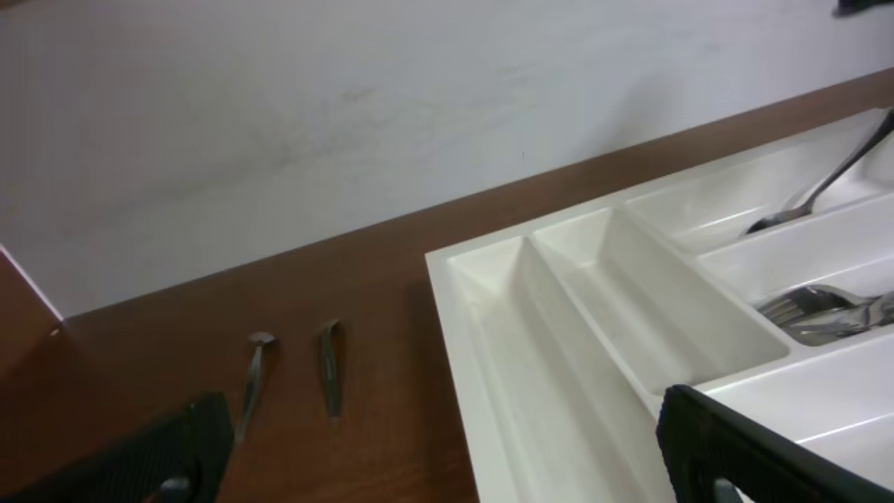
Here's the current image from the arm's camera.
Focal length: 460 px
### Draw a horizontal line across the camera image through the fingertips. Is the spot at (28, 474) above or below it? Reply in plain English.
The spot at (28, 474) appears below the fingertips in the camera image.

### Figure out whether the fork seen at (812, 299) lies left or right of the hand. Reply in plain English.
The fork seen at (812, 299) lies to the gripper's right.

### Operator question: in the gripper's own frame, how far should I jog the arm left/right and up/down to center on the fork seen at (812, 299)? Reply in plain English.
Aligning the claw with the fork seen at (812, 299) in the gripper's own frame takes 24 cm to the right and 9 cm down.

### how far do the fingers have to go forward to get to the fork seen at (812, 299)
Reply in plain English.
Only counting the approach direction, the fork seen at (812, 299) is forward of the fingertip plane by 18 cm.

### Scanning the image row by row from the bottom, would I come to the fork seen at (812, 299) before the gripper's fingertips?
No.

